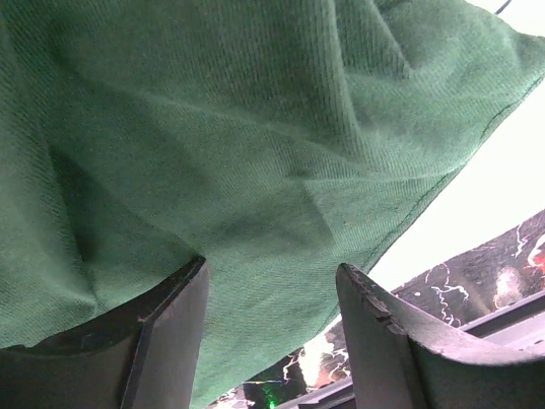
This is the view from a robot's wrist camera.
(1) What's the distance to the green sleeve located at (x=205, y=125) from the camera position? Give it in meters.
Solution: 0.101 m
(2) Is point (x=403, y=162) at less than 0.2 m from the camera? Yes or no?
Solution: Yes
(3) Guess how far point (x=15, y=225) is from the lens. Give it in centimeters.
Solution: 10.1 cm
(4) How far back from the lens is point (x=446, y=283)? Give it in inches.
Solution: 8.9 in
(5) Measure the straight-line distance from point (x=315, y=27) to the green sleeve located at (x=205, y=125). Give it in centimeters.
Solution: 3.8 cm
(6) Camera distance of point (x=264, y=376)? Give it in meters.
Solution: 0.247 m
